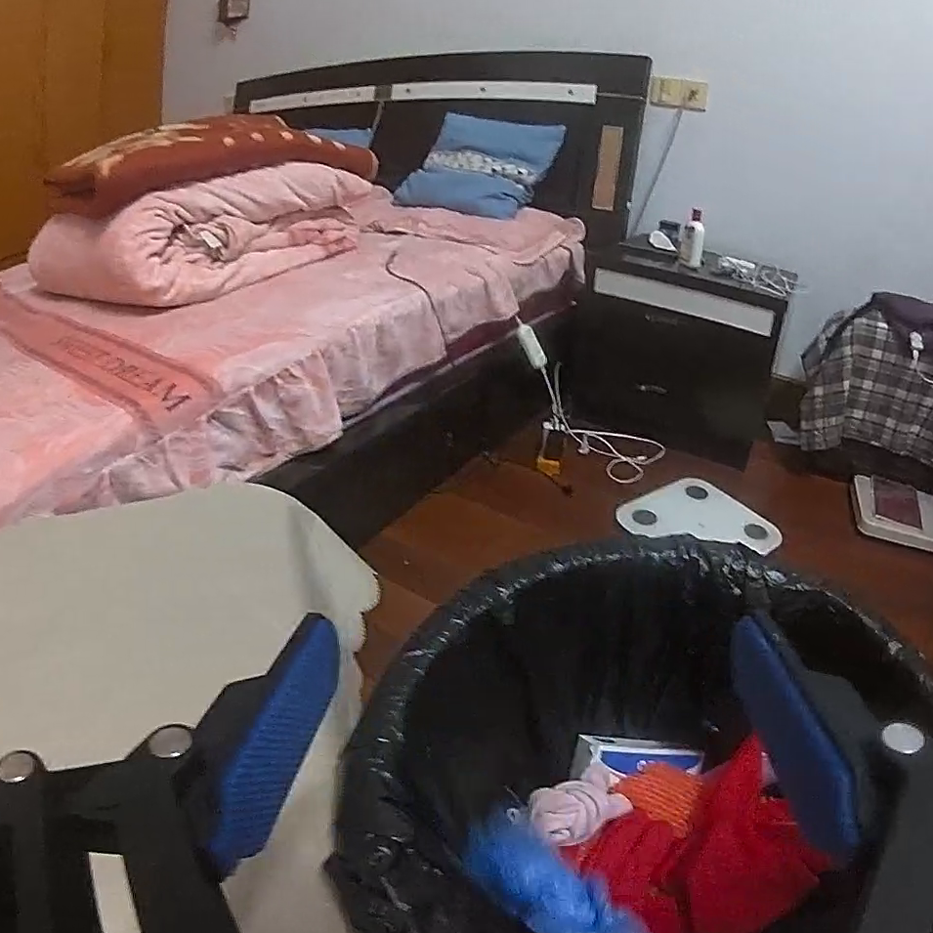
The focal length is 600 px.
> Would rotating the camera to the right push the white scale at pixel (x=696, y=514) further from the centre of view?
no
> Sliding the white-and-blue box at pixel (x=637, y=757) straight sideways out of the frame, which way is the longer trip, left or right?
left
